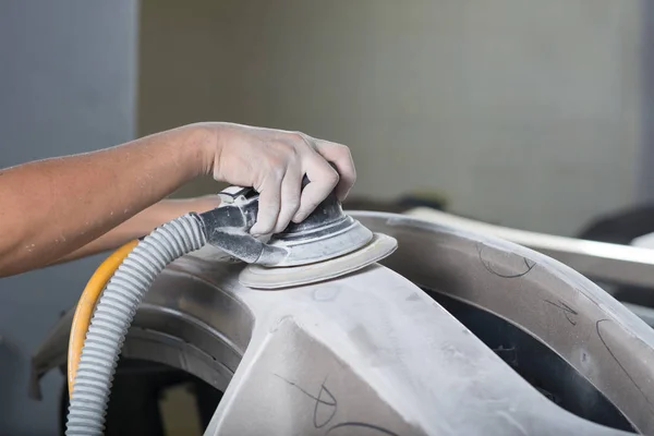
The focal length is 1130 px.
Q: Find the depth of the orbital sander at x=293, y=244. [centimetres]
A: about 107.9cm
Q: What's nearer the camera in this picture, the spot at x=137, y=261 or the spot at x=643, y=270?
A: the spot at x=137, y=261
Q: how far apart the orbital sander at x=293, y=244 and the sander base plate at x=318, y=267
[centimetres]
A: about 3.6cm
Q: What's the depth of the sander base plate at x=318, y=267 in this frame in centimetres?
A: about 106.4cm
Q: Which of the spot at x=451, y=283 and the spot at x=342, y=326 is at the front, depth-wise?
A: the spot at x=342, y=326
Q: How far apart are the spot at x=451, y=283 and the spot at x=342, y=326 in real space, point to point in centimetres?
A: about 26.3cm
